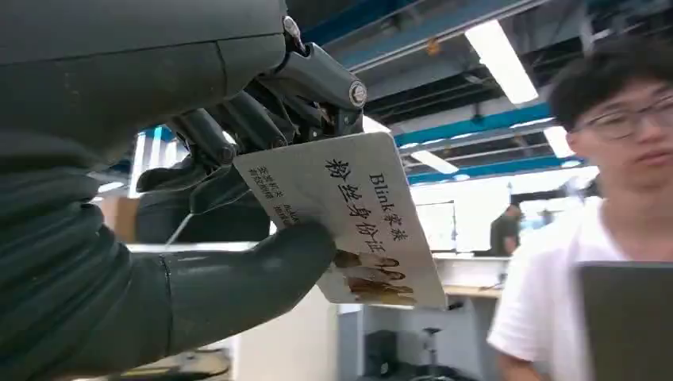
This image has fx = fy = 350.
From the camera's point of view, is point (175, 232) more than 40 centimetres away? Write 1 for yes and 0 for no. 1
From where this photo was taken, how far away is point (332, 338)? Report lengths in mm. 586 millimetres
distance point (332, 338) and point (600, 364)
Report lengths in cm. 45.2 centimetres
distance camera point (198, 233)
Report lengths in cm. 60.5 centimetres
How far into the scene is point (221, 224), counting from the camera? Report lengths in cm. 61.2 centimetres
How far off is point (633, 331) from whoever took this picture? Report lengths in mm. 176 millimetres
